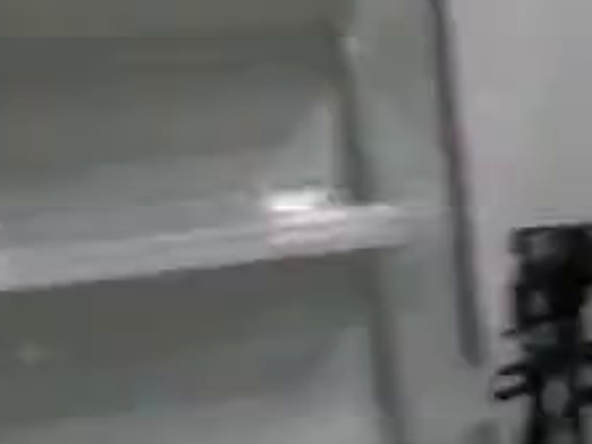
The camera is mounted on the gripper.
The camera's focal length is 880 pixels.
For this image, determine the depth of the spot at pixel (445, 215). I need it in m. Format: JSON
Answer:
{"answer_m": 0.973}
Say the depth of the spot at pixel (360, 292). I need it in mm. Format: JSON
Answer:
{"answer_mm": 1394}
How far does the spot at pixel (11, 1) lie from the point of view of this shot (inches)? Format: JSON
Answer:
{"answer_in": 44.4}
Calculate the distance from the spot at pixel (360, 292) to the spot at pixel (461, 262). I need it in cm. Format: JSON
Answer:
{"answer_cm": 45.6}
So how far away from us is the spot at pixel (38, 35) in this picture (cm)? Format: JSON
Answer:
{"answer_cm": 126.4}
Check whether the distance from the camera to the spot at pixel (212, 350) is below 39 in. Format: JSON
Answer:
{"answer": false}
